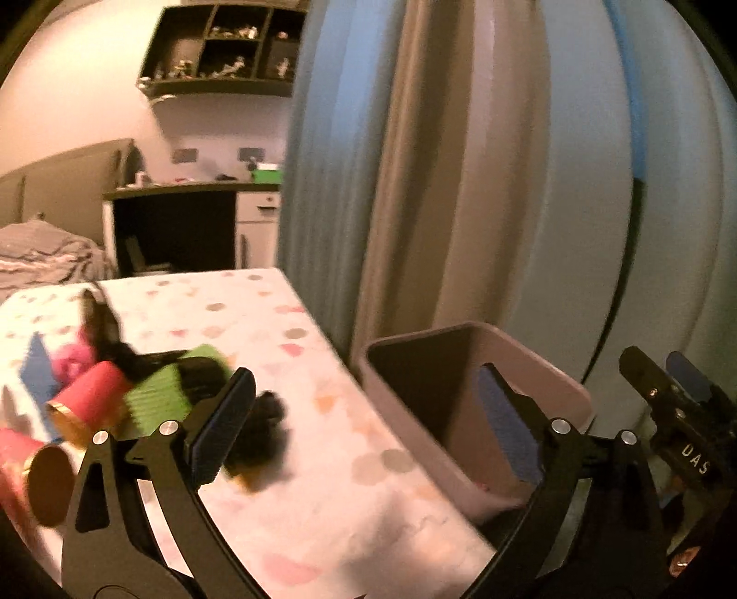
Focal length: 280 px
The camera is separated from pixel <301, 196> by 913 mm.
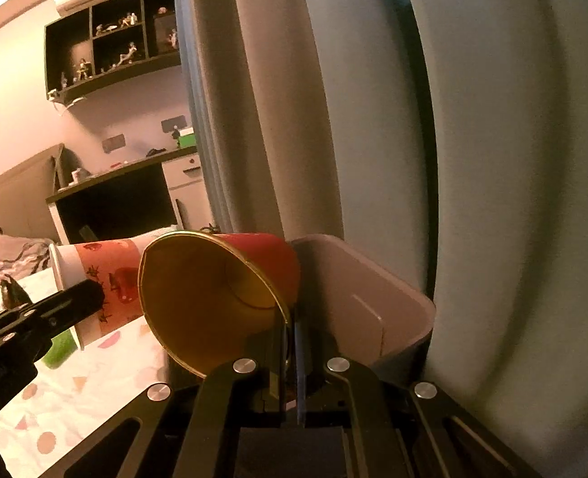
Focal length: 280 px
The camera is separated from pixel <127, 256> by 156 mm.
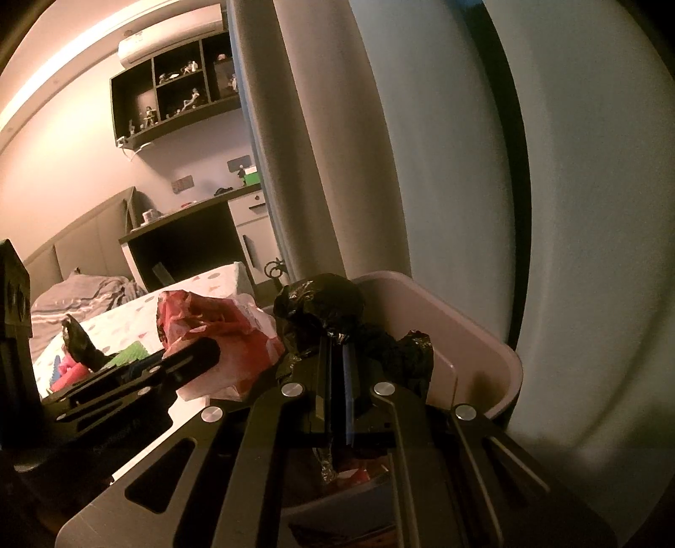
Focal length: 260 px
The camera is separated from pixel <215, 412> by 67 mm.
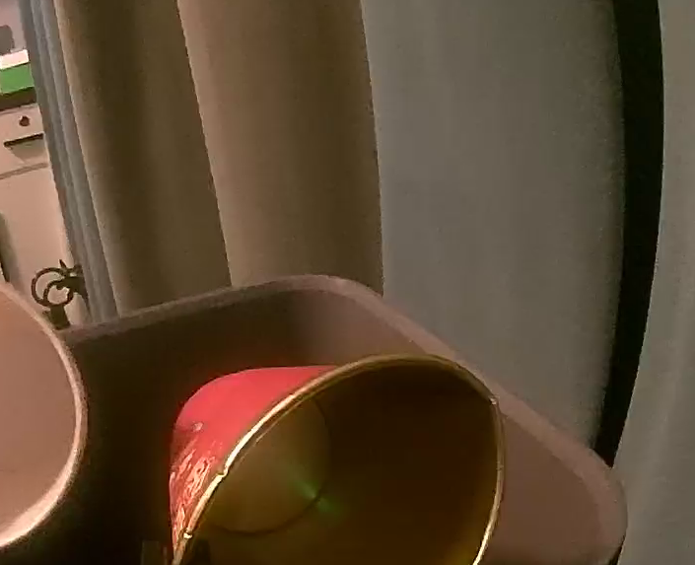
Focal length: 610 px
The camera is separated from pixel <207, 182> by 404 mm.
